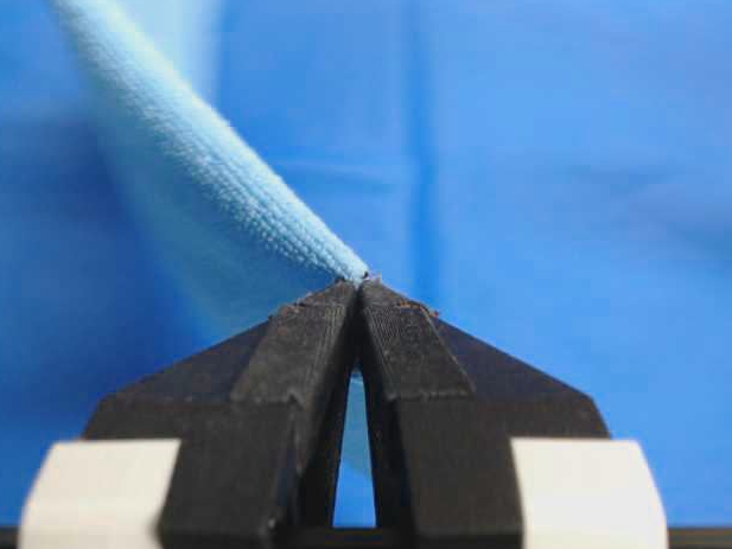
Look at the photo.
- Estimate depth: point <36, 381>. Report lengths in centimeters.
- ~34.1 cm.
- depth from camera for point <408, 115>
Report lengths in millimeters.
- ~429 mm.
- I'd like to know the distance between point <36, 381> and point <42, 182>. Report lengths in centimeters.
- ~10.9 cm.
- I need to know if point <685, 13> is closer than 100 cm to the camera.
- Yes.
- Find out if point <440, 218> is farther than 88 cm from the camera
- No.
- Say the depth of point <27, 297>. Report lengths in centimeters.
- ~35.9 cm.
